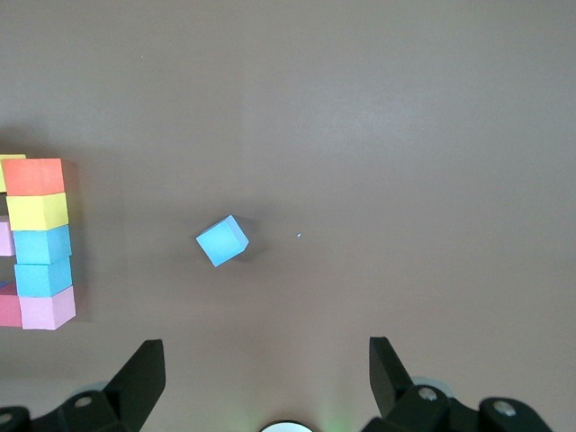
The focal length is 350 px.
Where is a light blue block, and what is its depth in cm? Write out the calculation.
Pixel: (37, 247)
Edge pixels: (40, 230), (44, 263)
Apparent size = sqrt((44 - 40)**2 + (263 - 230)**2) = 33 px
True size ~ 5.9 cm
Depth = focal length * true size / apparent size = 350 * 5.9 / 33 = 62.6 cm
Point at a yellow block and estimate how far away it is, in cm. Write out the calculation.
Pixel: (32, 213)
Edge pixels: (36, 196), (38, 229)
Apparent size = sqrt((38 - 36)**2 + (229 - 196)**2) = 33 px
True size ~ 5.7 cm
Depth = focal length * true size / apparent size = 350 * 5.7 / 33 = 60.5 cm
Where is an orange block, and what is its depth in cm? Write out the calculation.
Pixel: (29, 177)
Edge pixels: (32, 158), (33, 195)
Apparent size = sqrt((33 - 32)**2 + (195 - 158)**2) = 37 px
True size ~ 6.2 cm
Depth = focal length * true size / apparent size = 350 * 6.2 / 37 = 58.6 cm
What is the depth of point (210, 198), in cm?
63.3
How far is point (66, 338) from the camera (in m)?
0.69
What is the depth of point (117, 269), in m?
0.66
